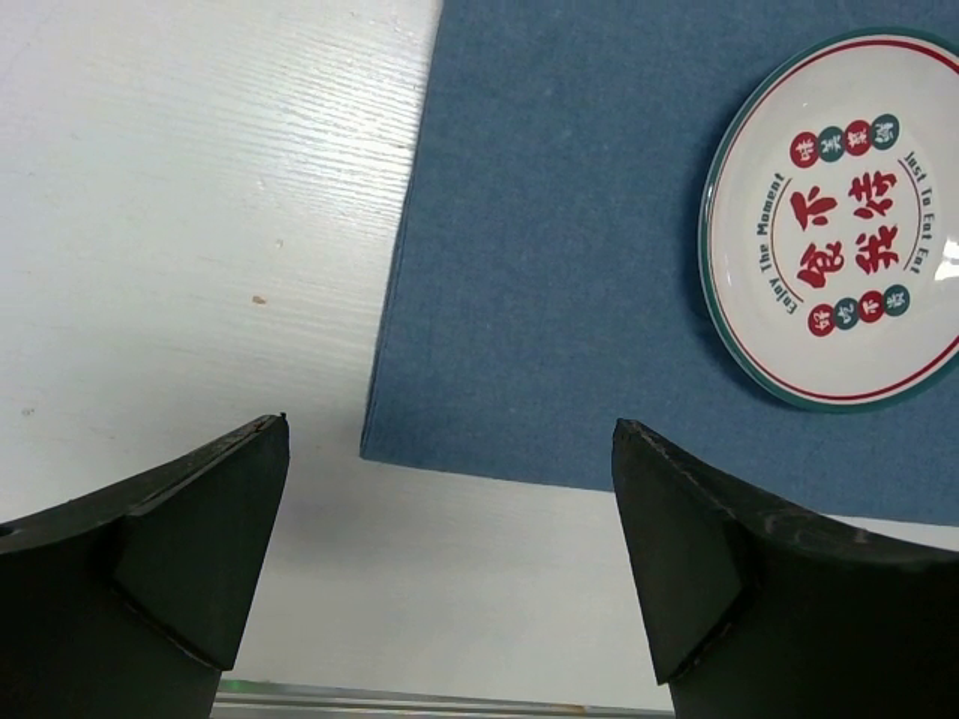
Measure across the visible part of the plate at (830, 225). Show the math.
True span ≈ 19.2 cm
Edges: (828, 41), (828, 409)
Apparent span = 409 - 41 = 368 px
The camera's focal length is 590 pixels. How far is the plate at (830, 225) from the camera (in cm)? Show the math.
Distance = focal length · true span / apparent span = 590 · 19.2 / 368 = 30.8 cm
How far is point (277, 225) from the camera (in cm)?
28.0
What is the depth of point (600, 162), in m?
0.298
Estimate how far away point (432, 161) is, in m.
0.284
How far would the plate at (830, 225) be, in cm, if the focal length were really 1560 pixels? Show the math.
Distance = focal length · true span / apparent span = 1560 · 19.2 / 368 = 81.4 cm
